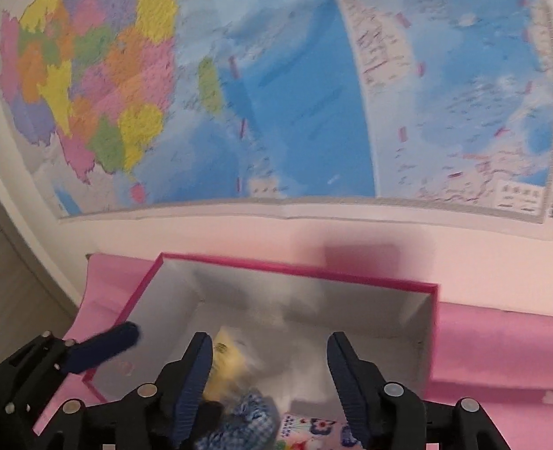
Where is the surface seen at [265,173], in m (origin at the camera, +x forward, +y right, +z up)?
(0.215, -0.009, 0.041)

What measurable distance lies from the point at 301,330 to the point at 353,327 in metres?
0.059

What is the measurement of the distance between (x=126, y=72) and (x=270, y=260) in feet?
0.800

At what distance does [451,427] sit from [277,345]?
230 mm

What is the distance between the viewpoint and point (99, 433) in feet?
0.165

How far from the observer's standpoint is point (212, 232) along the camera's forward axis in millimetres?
294

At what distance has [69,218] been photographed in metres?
0.504

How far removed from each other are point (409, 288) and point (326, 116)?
130mm

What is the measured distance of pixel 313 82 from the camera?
0.155 meters

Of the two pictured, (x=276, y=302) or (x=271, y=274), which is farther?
(x=276, y=302)

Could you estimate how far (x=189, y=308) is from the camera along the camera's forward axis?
33.1 cm

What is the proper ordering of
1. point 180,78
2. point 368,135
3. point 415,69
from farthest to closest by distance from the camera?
point 180,78 > point 368,135 > point 415,69

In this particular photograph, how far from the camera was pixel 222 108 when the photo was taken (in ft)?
0.631

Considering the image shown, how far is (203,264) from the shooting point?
0.268 metres

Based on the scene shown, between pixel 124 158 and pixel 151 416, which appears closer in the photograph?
pixel 151 416

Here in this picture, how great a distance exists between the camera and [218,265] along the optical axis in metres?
0.257

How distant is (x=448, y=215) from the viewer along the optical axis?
0.542ft

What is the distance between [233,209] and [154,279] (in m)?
0.125

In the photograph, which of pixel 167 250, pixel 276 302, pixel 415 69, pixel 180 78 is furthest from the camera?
pixel 167 250

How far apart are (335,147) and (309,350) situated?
0.192 meters

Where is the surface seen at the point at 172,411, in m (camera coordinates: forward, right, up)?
(0.060, -0.030, -0.053)

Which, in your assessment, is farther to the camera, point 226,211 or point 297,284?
point 226,211

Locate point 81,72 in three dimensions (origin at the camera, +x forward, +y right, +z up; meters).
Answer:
(0.216, -0.220, 0.190)
